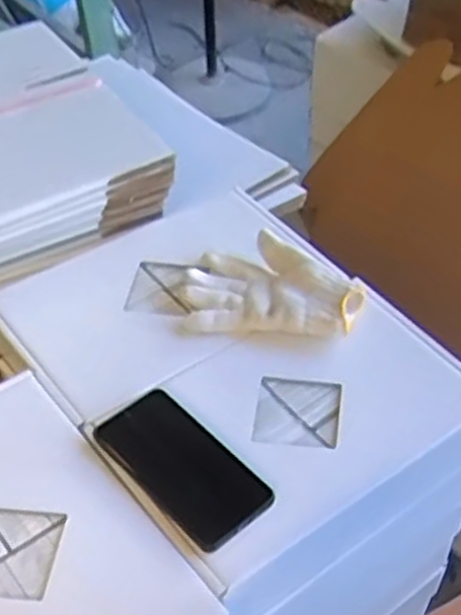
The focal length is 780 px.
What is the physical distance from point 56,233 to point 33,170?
73 millimetres

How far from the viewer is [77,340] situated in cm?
80.9

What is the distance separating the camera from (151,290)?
88.0 cm

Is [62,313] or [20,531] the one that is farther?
[62,313]

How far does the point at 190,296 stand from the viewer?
848mm

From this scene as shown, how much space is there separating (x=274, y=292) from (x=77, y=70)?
0.407 meters

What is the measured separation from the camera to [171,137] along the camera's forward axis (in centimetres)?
130.7

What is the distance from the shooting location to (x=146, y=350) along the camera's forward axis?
0.805 m

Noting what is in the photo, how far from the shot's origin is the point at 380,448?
719 millimetres

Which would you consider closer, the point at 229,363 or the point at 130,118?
the point at 229,363

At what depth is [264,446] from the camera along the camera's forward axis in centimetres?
71.0

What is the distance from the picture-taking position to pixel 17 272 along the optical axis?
3.128 ft

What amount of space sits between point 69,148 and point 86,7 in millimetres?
1555

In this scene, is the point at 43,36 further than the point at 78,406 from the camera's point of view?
Yes

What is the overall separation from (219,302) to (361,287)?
152 millimetres

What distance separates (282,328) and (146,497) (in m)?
0.227

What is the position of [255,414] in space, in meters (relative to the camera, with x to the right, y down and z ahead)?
(0.024, 0.103, 0.742)

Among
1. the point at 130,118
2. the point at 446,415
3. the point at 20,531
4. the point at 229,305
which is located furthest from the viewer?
the point at 130,118

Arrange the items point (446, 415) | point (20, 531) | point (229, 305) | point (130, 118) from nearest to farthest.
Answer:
point (20, 531)
point (446, 415)
point (229, 305)
point (130, 118)

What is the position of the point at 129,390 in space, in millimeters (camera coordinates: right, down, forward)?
(-97, 82, 763)

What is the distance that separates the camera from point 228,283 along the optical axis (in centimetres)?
85.2

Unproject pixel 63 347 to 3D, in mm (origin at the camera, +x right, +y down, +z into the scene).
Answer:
(-166, 42, 801)

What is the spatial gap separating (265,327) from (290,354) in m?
0.038
